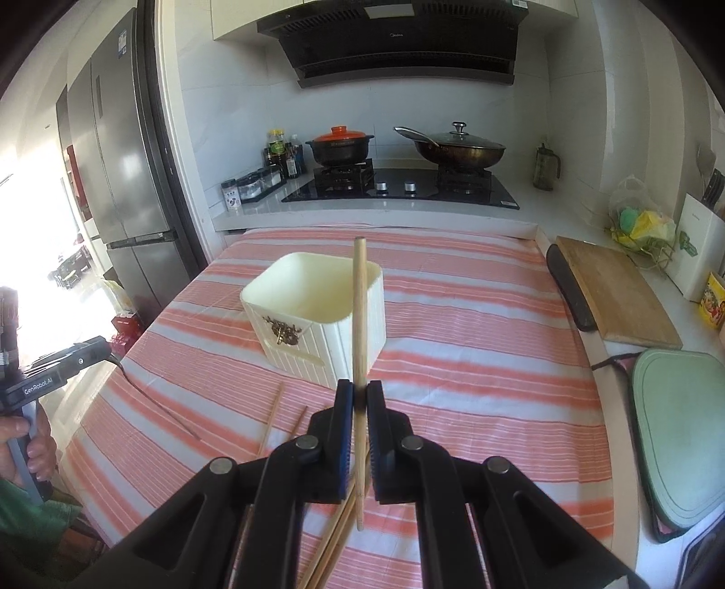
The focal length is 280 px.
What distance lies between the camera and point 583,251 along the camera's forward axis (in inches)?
17.12

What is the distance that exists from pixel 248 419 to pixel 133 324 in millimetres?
1700

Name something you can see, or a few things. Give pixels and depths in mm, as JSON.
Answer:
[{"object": "single chopstick", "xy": [360, 317], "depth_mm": 137}]

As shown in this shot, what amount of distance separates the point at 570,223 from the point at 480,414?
65.9cm

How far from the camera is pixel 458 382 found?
34.6 centimetres

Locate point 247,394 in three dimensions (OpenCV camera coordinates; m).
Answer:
(-0.156, 0.116, 0.362)

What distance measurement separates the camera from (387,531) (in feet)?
0.710

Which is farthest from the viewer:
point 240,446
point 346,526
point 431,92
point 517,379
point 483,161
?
point 431,92

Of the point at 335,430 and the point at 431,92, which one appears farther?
the point at 431,92

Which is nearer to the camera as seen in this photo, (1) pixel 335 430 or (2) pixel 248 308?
(1) pixel 335 430

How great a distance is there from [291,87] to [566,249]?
1277 millimetres

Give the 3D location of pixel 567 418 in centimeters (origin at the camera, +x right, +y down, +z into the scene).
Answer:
(27.5, 13.9, 26.8)

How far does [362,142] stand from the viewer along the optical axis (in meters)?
0.837

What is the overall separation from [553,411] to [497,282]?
0.288 metres

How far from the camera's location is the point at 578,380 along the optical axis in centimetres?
30.7

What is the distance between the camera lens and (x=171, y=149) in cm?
61.8

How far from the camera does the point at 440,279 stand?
0.522 metres

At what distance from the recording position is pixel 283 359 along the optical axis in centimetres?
37.0
